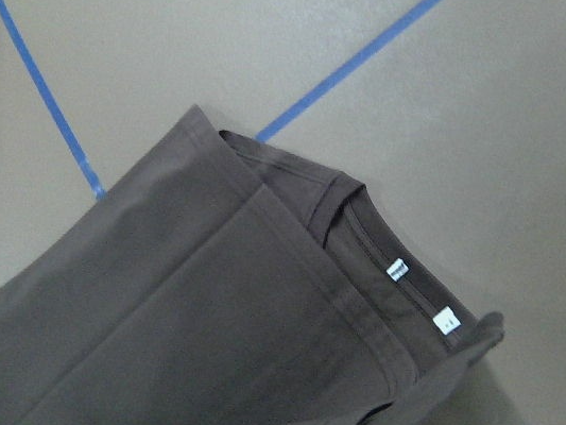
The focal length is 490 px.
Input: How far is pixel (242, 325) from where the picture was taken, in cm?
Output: 33 cm
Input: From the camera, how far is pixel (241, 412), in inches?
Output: 13 in
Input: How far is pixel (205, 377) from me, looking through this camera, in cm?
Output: 33 cm
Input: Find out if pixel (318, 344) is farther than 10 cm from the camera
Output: yes
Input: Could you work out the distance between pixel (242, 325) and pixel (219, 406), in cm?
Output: 5 cm
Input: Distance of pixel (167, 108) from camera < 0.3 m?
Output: no
